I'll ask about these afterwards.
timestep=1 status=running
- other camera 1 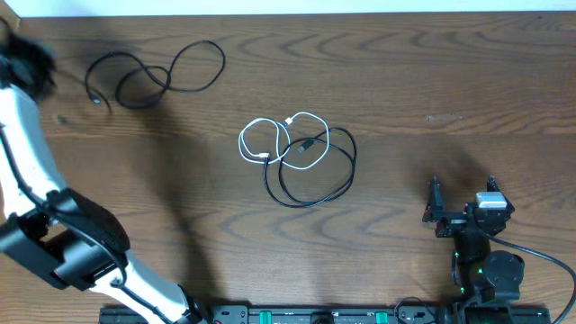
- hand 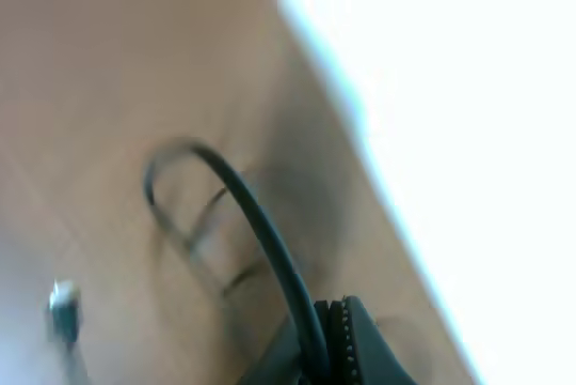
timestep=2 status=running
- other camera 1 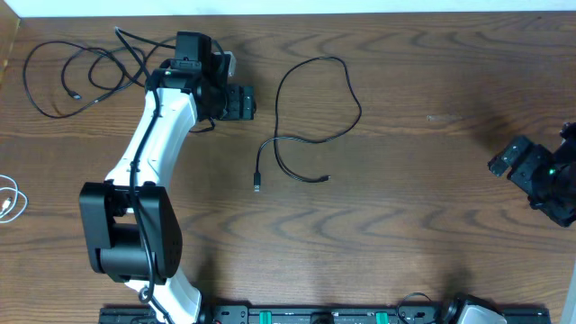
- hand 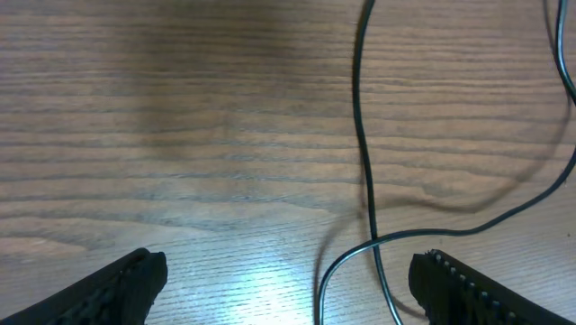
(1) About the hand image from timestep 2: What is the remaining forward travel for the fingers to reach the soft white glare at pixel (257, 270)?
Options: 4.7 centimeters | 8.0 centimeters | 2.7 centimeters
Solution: 8.0 centimeters
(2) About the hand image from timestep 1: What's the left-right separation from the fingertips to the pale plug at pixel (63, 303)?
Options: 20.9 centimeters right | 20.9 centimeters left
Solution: 20.9 centimeters left
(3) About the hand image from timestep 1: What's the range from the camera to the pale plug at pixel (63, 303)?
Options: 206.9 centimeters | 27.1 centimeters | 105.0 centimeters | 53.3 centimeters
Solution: 27.1 centimeters
